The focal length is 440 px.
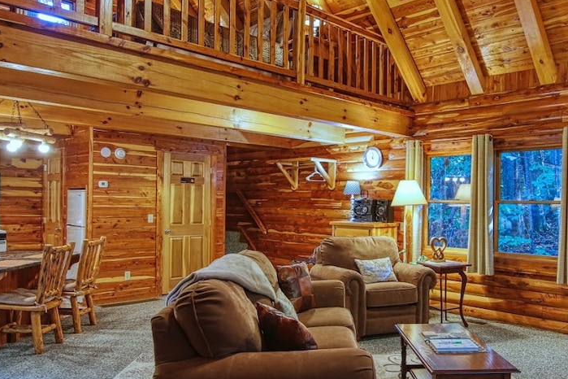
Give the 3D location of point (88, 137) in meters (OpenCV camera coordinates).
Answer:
(-2.53, -0.67, 6.29)

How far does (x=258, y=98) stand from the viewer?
181 inches

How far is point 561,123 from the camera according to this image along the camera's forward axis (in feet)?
15.4

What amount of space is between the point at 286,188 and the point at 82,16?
15.8 ft

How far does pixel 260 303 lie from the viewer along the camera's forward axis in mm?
2503

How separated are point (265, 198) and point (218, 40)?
4308mm

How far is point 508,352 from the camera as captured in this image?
3.94 meters

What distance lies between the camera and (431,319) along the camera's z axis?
5157 millimetres

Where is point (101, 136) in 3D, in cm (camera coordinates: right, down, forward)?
(-240, -71, 638)

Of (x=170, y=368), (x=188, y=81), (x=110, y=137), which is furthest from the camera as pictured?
(x=110, y=137)

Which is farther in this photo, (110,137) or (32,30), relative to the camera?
(110,137)

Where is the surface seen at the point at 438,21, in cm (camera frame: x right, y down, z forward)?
(186, -201, 520)

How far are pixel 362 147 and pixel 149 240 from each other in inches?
135

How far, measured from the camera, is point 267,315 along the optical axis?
232cm

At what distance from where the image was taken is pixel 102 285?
20.7 feet

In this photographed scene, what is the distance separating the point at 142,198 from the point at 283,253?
2606mm

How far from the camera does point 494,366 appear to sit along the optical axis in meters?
2.37

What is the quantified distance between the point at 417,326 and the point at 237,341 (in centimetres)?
177

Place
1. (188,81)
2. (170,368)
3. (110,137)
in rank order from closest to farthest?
(170,368)
(188,81)
(110,137)

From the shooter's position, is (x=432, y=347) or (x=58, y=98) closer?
(x=432, y=347)

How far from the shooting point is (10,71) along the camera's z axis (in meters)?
4.14

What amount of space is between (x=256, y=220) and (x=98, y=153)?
121 inches
